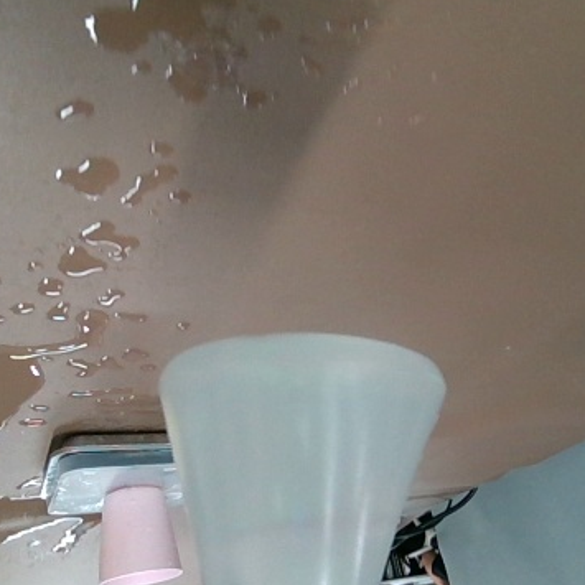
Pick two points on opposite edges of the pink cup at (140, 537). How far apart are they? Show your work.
Actual span ≈ 6.7 cm
Opposite edges: (101, 537), (173, 537)
Apparent span = 173 - 101 = 72 px
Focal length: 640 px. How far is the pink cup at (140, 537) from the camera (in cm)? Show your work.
Depth = focal length · actual span / apparent span = 640 · 6.7 / 72 = 59.6 cm
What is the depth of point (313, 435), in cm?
13.0
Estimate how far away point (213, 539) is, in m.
0.136
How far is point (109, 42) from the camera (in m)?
0.234
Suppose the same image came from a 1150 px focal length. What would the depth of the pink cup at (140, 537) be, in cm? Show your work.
Depth = focal length · actual span / apparent span = 1150 · 6.7 / 72 = 107.0 cm
